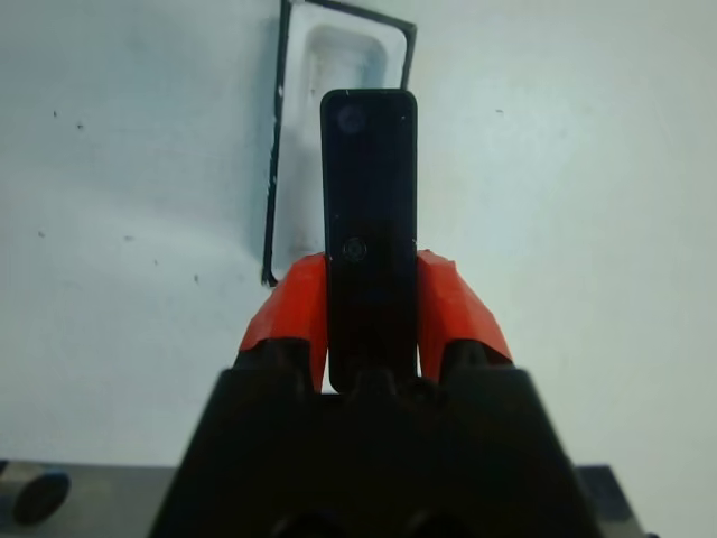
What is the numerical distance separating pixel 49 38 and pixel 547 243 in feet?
0.769

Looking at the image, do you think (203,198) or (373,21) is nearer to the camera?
(373,21)

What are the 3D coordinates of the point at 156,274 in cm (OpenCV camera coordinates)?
(-9.9, -0.8, 15.5)

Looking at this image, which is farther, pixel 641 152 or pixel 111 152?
pixel 641 152

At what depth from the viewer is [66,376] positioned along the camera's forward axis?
6.48 inches

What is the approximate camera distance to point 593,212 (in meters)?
0.173

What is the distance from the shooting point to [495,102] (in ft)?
0.492

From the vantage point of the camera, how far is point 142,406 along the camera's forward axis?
0.576ft

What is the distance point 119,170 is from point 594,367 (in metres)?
0.272

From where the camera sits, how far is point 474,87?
0.147 meters

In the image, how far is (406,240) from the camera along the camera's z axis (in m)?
0.109

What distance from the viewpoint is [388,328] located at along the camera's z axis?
0.115 metres

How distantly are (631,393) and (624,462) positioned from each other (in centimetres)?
6.2

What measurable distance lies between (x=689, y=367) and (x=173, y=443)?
326mm

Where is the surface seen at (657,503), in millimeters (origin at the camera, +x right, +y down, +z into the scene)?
(233, 173, 263)

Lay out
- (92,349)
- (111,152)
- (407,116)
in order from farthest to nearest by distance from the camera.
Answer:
(92,349) > (111,152) > (407,116)

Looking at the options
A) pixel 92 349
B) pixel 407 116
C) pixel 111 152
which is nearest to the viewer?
pixel 407 116

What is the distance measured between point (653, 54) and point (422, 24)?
0.111 m

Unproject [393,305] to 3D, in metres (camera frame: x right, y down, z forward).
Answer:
(0.008, 0.005, 0.113)

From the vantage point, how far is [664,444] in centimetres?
24.0

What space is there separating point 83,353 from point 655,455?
1.222 ft

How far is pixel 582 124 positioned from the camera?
0.517 ft

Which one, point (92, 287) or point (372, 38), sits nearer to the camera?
point (372, 38)
